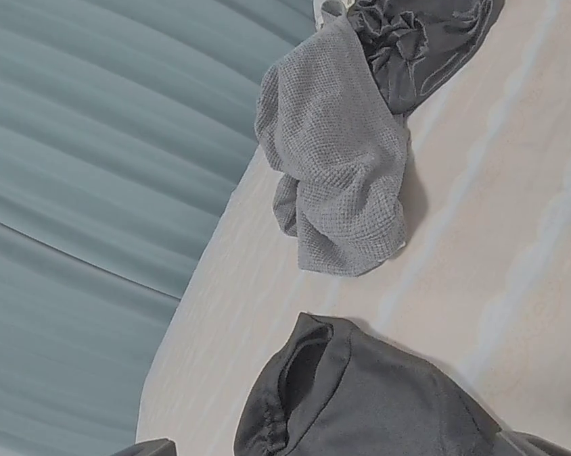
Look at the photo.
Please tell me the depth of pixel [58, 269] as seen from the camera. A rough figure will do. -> around 1.4 metres
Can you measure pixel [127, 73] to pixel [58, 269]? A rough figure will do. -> around 0.9 metres
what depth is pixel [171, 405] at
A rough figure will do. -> around 0.7 metres
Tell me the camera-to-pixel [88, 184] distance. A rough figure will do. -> around 1.4 metres
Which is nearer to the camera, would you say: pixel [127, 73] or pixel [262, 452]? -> pixel [262, 452]
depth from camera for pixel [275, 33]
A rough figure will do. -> around 1.3 metres
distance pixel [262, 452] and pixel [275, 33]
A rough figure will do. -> around 1.4 metres
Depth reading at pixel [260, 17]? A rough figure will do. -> around 1.3 metres
